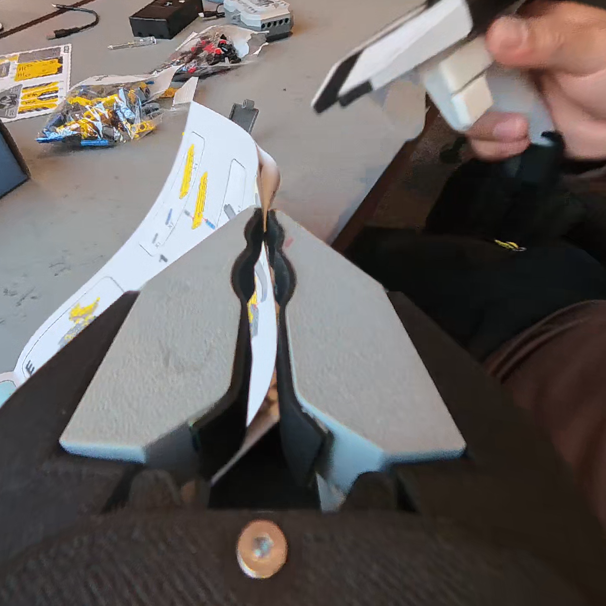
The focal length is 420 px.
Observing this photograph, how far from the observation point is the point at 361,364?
0.082 meters

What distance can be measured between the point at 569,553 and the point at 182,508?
50 millimetres

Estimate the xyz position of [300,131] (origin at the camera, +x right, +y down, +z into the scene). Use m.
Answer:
(-0.004, -0.159, 0.373)

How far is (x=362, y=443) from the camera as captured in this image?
2.73 inches

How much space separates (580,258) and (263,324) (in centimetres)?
30.4

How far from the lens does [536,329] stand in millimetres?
321

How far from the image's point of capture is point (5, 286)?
0.265 m

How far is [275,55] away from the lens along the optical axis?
46.9 cm

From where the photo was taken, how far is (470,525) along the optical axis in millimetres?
62

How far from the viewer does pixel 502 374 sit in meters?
0.302

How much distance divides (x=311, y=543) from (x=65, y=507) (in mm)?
33

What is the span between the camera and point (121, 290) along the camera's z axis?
24.2 centimetres

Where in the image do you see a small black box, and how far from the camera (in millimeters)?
(166, 15), 494 millimeters

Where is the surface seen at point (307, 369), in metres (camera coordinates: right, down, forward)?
(0.000, 0.011, 0.080)

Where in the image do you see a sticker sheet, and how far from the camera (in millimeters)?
[18, 80], 439 millimeters
